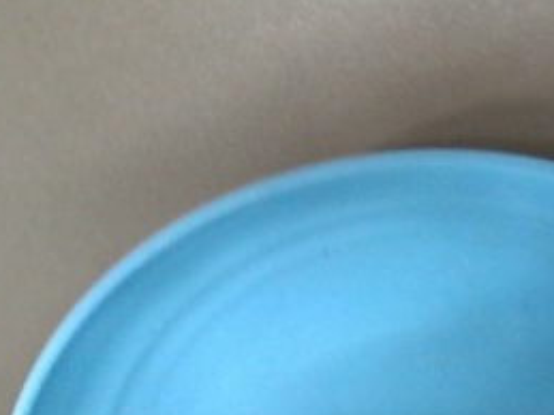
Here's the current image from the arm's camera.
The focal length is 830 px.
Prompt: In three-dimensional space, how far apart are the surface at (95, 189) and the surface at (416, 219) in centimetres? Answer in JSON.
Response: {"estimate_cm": 7.3}

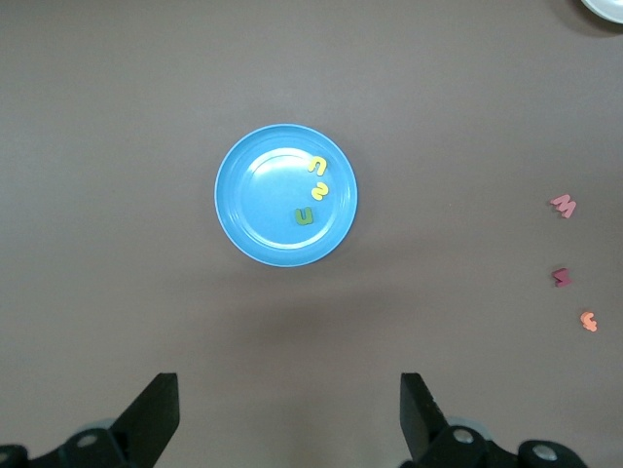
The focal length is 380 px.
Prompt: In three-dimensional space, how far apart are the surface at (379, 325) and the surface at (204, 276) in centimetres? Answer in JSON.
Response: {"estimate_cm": 27.4}

